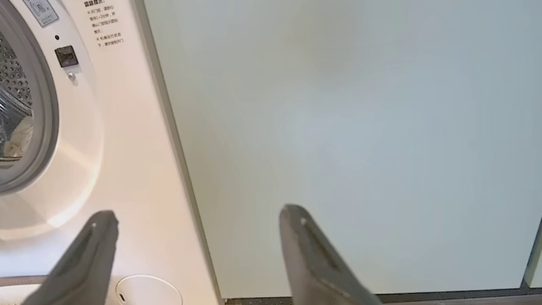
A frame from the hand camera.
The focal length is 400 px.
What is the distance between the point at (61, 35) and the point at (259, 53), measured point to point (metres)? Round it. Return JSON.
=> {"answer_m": 0.21}
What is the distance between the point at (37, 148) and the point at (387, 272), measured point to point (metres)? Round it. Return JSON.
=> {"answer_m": 0.50}
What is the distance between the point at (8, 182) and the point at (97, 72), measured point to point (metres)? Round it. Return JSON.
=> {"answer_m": 0.25}
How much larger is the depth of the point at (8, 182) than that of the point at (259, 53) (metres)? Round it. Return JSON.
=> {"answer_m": 0.10}
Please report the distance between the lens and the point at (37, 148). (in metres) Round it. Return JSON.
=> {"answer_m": 0.47}
